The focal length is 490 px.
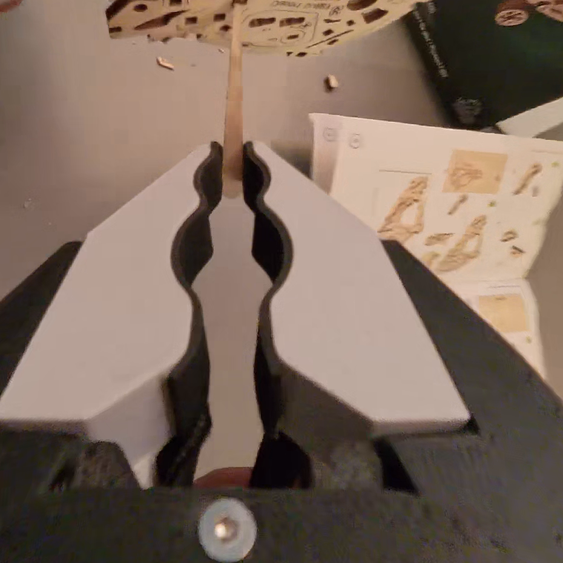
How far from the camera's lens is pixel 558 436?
7.1cm

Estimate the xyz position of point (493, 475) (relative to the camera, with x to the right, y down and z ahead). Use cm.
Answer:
(2.4, 2.2, 6.6)

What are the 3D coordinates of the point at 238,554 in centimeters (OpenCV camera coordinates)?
(-0.5, 2.6, 5.5)

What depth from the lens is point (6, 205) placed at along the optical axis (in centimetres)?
18.3

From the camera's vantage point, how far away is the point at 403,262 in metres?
0.094

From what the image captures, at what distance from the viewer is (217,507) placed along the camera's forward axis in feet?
0.185

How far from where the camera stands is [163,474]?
208mm

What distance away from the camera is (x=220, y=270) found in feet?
0.749

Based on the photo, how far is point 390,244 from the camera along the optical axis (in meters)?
0.098

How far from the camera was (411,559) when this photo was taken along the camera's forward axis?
0.180 ft

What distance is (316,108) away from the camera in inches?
10.30
